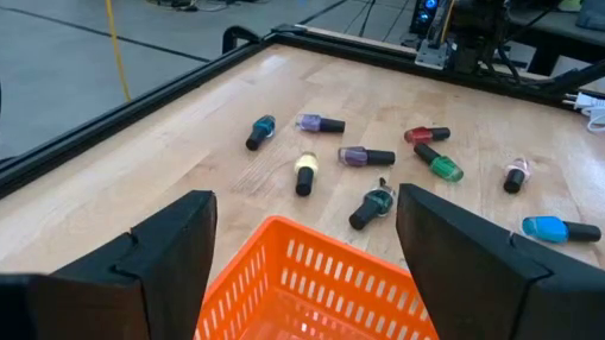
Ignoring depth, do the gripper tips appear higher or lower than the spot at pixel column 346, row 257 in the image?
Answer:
higher
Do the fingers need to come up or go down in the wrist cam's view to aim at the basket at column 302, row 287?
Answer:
down
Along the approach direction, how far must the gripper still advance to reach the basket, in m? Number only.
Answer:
0.121
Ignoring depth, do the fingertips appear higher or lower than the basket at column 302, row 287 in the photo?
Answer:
higher
